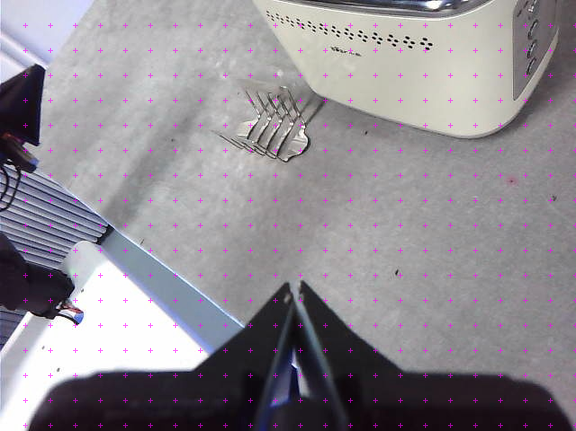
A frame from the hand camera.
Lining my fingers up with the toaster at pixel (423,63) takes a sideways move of 9.8 cm to the right.
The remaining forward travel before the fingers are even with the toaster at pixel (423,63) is 22.9 cm.
